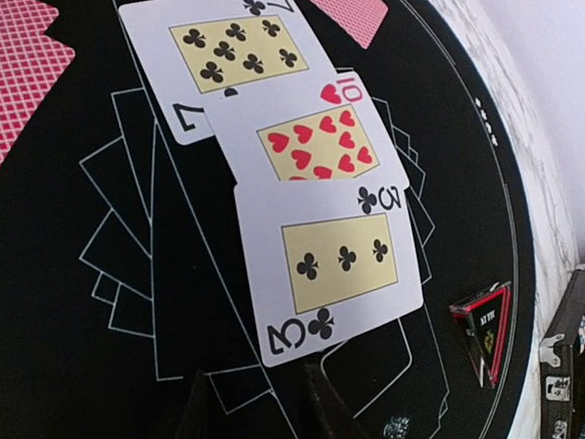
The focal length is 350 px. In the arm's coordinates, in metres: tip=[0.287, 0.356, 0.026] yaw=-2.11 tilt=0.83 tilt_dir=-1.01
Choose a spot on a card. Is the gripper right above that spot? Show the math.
Card: pixel (215, 46)
Going straight down, the gripper lands at: (236, 377)
Offset right in the picture ≈ -0.010 m
Offset up in the picture ≈ 0.120 m
Picture right, in the arm's axes = (cos(yaw), sin(yaw)) = (cos(-2.11), sin(-2.11)) = (-0.513, -0.858)
Picture up, in the arm's axes = (-sin(yaw), cos(yaw)) = (0.858, -0.513)
Move = offset right × picture right + offset up × picture up = -0.010 × (-0.513, -0.858) + 0.120 × (0.858, -0.513) = (0.108, -0.053) m
New position = tip + move = (0.287, 0.356) + (0.108, -0.053) = (0.395, 0.303) m
Length of the move = √(0.108² + (-0.053)²) = 0.120 m
Lined up (within 0.02 m)? 0.120 ≥ 0.02, so no
